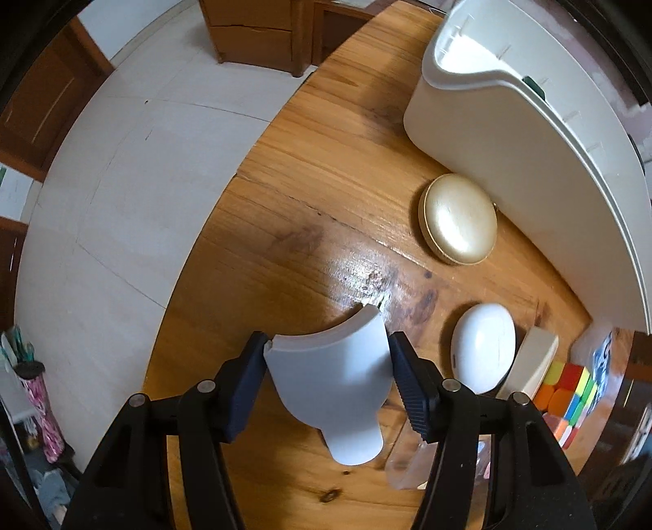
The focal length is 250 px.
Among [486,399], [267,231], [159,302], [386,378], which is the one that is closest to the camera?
[486,399]

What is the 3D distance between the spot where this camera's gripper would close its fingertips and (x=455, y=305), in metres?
0.077

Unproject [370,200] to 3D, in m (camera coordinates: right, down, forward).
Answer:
(0.023, -0.039, 0.131)

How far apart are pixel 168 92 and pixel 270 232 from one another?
1.279m

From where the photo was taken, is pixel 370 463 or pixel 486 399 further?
pixel 370 463

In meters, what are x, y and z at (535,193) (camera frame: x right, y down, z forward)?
(0.112, -0.042, 0.094)

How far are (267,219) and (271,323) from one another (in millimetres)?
53

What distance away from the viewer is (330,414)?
98mm

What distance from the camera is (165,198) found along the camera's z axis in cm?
74.6

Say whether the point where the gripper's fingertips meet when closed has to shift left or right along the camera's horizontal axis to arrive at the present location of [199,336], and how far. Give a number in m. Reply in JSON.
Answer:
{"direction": "left", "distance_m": 0.067}

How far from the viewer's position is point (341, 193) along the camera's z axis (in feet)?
0.425

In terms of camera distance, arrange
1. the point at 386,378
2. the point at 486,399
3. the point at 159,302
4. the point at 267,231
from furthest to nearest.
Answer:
the point at 159,302 > the point at 267,231 > the point at 386,378 > the point at 486,399

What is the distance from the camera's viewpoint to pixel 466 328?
0.374 feet

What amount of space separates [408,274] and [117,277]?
1.026m

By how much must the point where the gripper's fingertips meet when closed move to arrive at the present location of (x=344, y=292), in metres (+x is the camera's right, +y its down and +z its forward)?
(0.009, -0.025, -0.005)

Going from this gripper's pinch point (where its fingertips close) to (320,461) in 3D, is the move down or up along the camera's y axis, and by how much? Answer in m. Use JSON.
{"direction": "down", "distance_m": 0.077}

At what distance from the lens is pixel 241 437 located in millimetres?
115

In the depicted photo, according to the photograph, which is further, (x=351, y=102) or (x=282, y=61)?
(x=282, y=61)

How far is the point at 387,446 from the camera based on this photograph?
12.2 centimetres

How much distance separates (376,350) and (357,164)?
0.324 ft

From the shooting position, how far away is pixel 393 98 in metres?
0.138

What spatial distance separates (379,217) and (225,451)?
0.539ft

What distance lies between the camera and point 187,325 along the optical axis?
4.62 inches

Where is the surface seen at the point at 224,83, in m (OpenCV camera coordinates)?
(-0.449, -0.829, 0.794)

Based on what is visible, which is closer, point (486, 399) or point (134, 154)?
point (486, 399)

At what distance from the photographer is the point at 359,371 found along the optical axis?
9.7 cm
